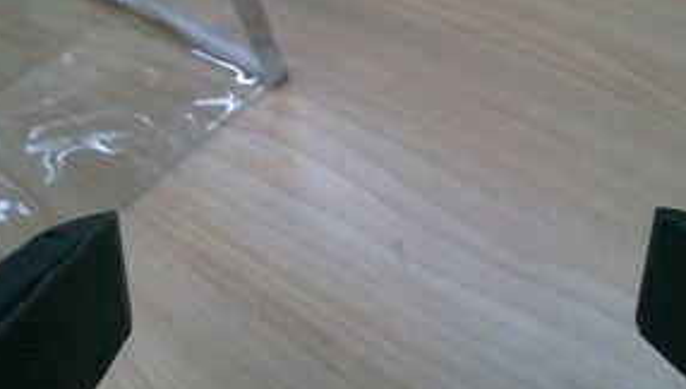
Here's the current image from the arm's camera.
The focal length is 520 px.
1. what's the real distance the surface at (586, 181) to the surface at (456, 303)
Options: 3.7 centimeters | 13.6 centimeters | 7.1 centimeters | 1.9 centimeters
7.1 centimeters
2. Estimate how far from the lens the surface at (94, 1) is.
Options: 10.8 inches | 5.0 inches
10.8 inches
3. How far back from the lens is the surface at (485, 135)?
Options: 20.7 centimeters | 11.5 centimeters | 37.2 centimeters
20.7 centimeters
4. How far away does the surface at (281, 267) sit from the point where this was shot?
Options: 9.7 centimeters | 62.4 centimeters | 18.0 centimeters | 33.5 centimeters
18.0 centimeters
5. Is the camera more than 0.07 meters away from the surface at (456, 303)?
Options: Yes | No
Yes
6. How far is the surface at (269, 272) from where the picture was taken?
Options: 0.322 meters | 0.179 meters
0.179 meters
